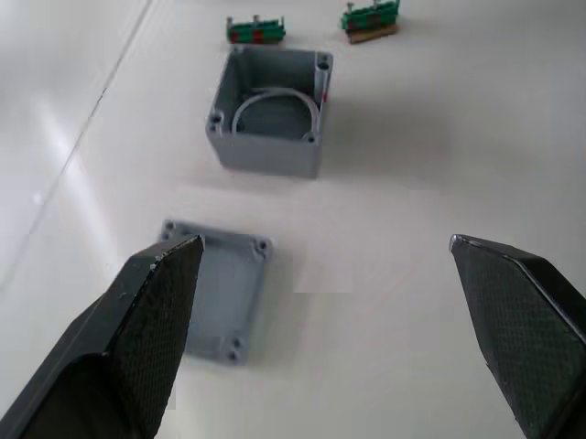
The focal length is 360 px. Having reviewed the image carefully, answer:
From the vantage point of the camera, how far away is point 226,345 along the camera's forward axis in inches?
7.94

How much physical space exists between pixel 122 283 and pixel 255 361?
0.499 ft

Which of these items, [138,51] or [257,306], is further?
[138,51]

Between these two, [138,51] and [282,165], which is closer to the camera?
[282,165]

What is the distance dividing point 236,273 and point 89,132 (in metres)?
0.174

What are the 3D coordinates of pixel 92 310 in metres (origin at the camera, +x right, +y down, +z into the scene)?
(-0.036, 0.016, 0.063)

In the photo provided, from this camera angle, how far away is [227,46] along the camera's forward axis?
306 millimetres

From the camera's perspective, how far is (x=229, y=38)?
29.6 cm

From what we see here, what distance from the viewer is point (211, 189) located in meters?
0.255

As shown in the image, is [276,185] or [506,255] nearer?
[506,255]

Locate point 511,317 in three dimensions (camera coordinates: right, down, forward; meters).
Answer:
(0.045, 0.021, 0.074)

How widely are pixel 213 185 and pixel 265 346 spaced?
0.381 ft

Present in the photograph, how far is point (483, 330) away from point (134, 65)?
0.328 metres

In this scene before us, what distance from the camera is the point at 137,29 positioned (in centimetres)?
32.3

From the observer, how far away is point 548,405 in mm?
62

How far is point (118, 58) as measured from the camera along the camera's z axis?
311mm

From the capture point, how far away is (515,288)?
2.84 inches

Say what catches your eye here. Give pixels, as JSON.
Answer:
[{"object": "light curved wire", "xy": [286, 91]}]
